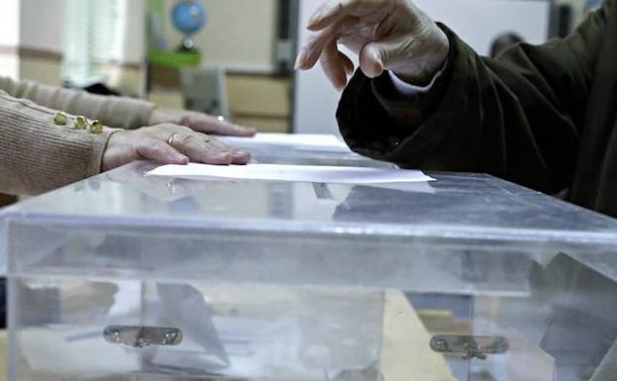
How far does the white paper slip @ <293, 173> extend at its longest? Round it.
Roughly 0.27 metres
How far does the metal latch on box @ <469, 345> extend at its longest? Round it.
Roughly 0.06 metres
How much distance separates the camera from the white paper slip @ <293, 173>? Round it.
Roughly 1.21 metres
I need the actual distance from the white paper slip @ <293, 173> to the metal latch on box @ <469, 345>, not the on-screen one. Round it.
Roughly 0.26 metres
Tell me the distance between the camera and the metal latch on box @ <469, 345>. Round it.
Roughly 1.05 metres
